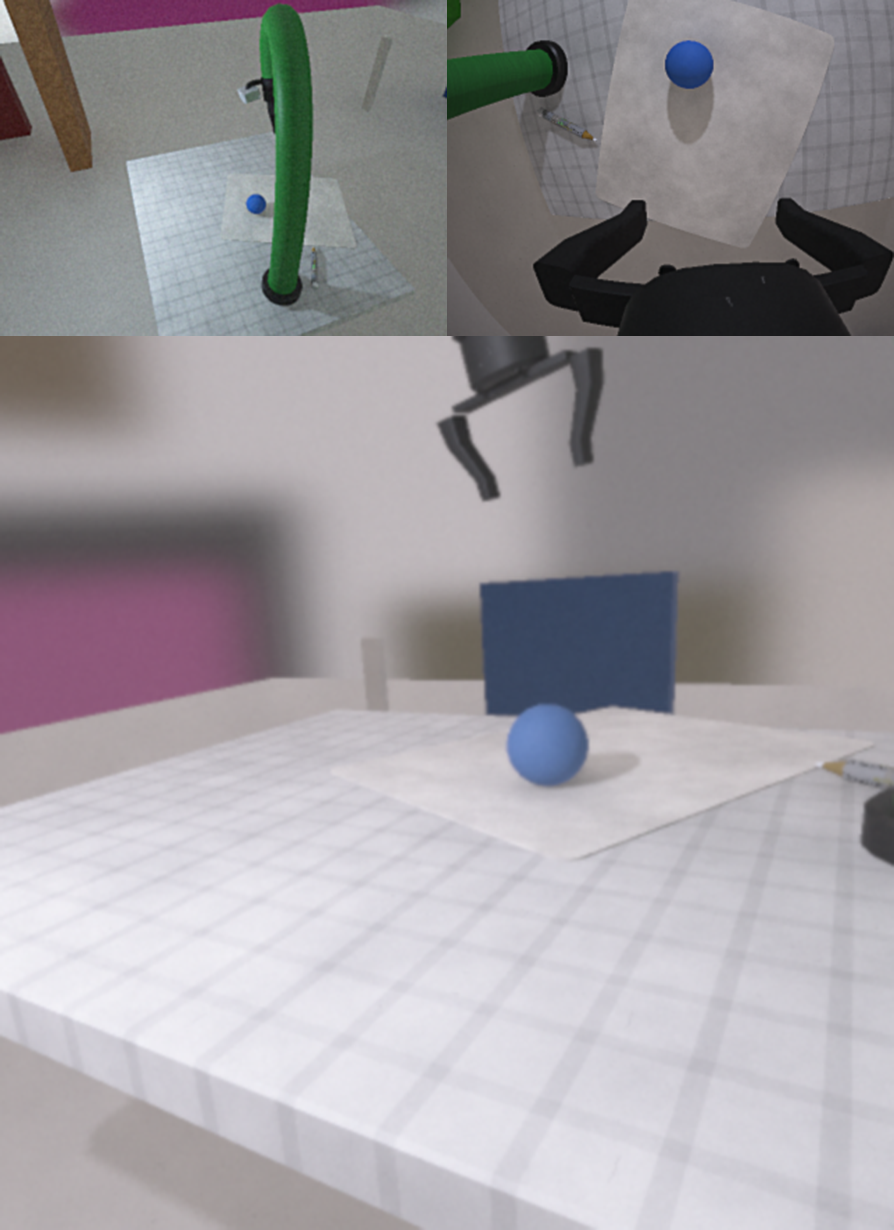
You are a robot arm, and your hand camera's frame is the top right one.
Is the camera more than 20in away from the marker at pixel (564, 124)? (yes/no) No.
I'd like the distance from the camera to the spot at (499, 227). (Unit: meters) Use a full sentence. Looking through the camera, the spot at (499, 227) is about 1.758m away.
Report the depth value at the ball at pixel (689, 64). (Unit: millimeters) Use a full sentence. Measured from the camera, the ball at pixel (689, 64) is 248mm away.
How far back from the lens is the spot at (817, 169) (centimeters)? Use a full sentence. The estimated depth of the spot at (817, 169) from the camera is 31.8cm.
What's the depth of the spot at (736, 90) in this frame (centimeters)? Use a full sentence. From the lens, the spot at (736, 90) is about 30.0cm away.
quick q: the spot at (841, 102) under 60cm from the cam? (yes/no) Yes.
